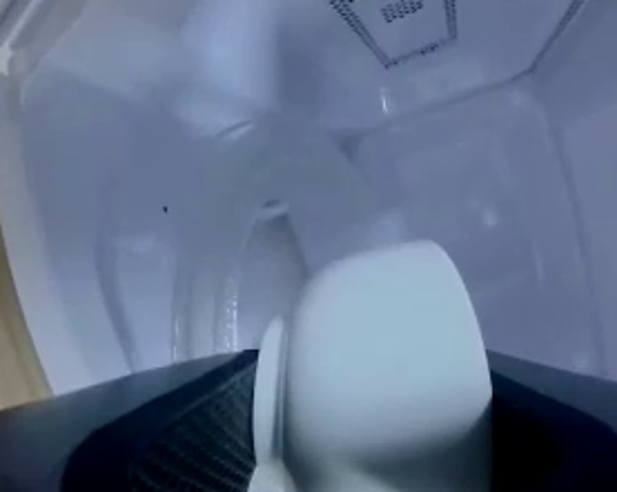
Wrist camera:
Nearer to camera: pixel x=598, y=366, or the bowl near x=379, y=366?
the bowl near x=379, y=366
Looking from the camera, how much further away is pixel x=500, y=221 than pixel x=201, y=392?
~181mm
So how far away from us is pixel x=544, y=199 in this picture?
~235mm
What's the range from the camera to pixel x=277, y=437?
~86mm
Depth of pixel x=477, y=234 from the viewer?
~266mm
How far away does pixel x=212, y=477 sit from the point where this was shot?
~77mm
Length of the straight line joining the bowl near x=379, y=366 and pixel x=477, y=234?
~236mm
